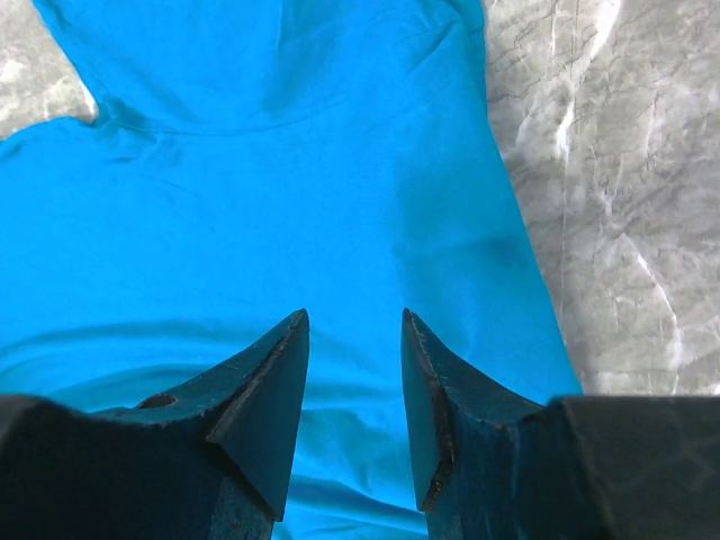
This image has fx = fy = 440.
For this image, determine the depth of the surface at [588, 272].
=> approximately 7.4 inches
In this picture, how far from the camera is the surface at [39, 323]?
=> approximately 11.8 inches
What's the spatial distance between the surface at [37, 42] and the surface at [588, 272]?
=> approximately 11.8 inches
distance from camera to the surface at [440, 387]?
=> approximately 3.3 inches
